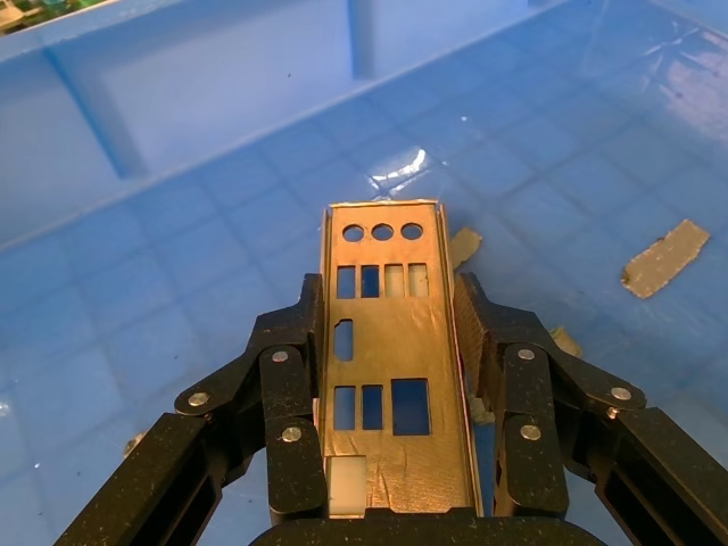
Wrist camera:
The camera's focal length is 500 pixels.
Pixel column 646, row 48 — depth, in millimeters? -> 364 millimeters
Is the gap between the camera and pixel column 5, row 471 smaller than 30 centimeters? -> yes
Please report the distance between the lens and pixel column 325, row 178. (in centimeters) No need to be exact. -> 29 centimeters
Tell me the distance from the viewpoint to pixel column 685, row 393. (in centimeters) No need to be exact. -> 21 centimeters
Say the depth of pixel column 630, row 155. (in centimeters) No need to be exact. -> 30 centimeters
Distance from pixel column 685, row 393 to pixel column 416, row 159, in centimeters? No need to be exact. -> 18 centimeters
